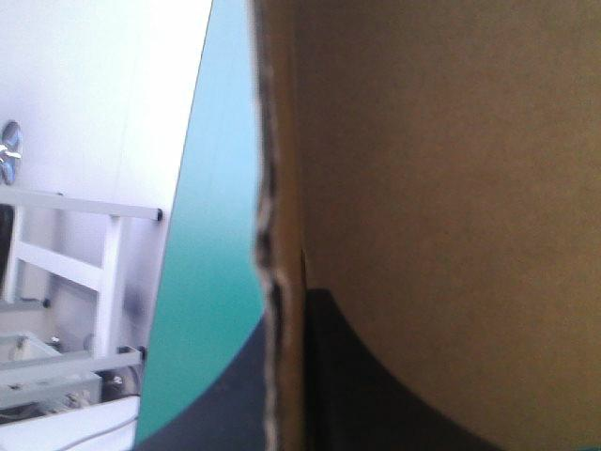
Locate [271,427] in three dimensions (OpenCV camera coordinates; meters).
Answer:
(-0.003, 0.031, 0.064)

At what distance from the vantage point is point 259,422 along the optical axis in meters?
0.06

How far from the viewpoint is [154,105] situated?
1657mm

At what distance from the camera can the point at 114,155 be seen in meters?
1.79

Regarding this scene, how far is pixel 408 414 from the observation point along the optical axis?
66mm

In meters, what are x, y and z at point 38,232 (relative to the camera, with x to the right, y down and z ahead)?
(-1.198, 0.140, 2.171)

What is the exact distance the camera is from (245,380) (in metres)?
0.08

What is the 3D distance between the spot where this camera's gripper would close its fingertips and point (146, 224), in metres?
1.62

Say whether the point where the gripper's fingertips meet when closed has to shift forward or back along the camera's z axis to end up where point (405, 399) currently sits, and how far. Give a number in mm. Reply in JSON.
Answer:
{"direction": "back", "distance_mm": 49}

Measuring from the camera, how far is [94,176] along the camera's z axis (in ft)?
6.09

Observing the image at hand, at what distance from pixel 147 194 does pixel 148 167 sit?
0.09 metres

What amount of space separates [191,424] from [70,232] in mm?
2136

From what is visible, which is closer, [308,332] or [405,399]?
[405,399]

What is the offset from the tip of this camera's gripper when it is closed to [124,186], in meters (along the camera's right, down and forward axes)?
(-0.637, -0.090, 1.597)

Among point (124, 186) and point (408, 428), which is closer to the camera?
point (408, 428)

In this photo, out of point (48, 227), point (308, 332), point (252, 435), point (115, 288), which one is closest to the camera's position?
point (252, 435)

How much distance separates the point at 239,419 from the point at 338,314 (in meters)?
0.04

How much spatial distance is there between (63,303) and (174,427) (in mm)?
2040

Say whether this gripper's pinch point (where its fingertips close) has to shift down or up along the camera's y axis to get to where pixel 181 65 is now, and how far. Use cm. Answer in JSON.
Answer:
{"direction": "up", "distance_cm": 49.7}

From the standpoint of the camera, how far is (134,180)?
1678 mm

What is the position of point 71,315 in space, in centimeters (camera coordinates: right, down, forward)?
(-86.3, 43.3, 179.7)

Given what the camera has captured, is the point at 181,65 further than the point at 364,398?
Yes

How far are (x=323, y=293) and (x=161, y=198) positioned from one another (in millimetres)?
1527

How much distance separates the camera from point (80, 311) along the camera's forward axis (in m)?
1.76

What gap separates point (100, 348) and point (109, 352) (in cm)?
3.2

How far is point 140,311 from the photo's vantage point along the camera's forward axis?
159.7 cm

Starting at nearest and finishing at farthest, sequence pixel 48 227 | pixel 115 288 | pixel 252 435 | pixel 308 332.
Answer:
1. pixel 252 435
2. pixel 308 332
3. pixel 115 288
4. pixel 48 227
